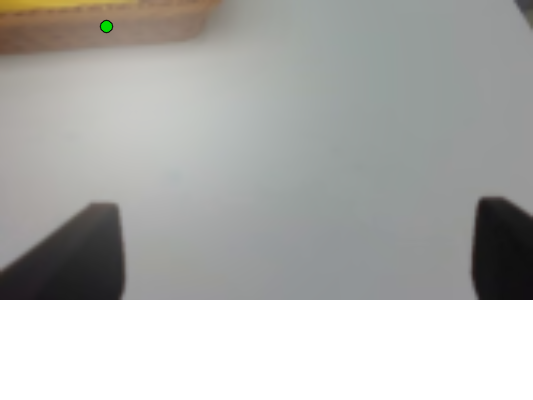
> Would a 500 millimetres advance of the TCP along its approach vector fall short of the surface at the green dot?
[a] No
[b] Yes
a
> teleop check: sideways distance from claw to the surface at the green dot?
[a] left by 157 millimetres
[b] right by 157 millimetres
a
